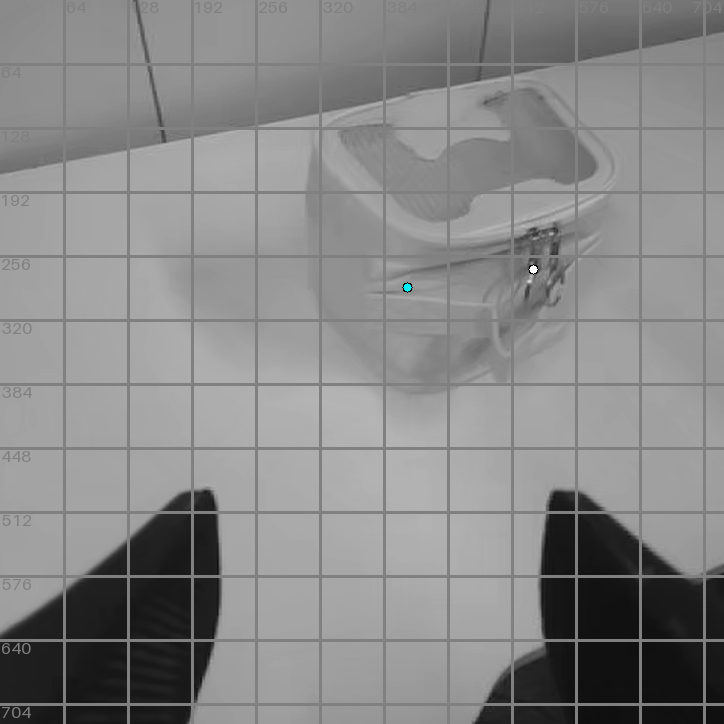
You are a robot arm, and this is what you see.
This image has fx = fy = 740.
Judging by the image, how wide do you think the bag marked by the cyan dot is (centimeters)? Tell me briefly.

I'd estimate 19.4 cm.

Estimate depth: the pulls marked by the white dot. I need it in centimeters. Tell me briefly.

44.4 cm or so.

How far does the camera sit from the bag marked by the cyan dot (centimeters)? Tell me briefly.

Approximately 43.0 cm.

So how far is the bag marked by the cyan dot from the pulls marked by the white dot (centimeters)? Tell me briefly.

Straight line: 7.8 cm.

